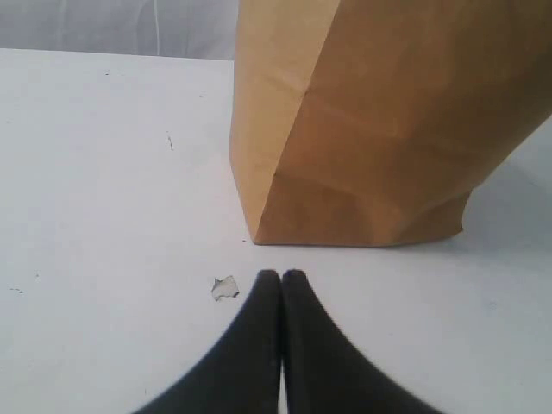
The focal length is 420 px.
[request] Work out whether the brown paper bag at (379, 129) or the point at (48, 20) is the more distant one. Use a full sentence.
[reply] Of the brown paper bag at (379, 129) and the point at (48, 20), the one sitting further away is the point at (48, 20).
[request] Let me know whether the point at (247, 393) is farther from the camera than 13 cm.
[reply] No
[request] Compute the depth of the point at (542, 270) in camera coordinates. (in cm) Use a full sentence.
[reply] The camera's distance to the point at (542, 270) comes out to 40.0 cm.
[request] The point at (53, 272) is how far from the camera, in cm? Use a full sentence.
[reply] The point at (53, 272) appears at a camera distance of 29.5 cm.
